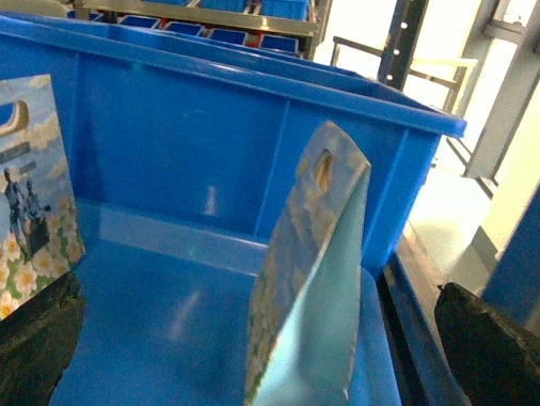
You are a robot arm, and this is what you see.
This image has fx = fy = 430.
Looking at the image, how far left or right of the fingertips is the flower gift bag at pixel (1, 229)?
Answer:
15.0 cm left
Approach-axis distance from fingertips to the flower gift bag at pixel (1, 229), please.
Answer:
about 14.4 cm
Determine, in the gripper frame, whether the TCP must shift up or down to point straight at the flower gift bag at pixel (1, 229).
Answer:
down
